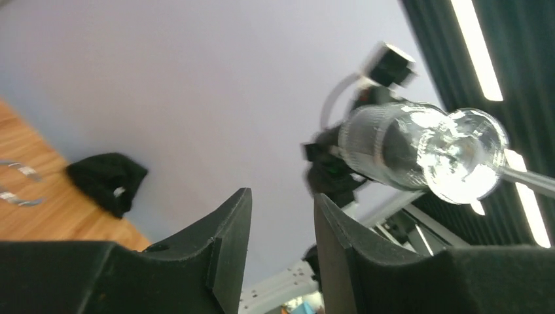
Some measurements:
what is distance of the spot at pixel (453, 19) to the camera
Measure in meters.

Its depth is about 2.089 meters.

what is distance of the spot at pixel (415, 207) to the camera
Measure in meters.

Its depth is about 4.919 meters.

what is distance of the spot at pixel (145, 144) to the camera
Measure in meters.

Its depth is about 0.747 meters.

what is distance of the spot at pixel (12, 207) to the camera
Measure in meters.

Its depth is about 0.468 meters.

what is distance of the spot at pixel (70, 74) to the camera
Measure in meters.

Its depth is about 0.665 meters.

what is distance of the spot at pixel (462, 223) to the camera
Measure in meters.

Its depth is about 3.966 meters.

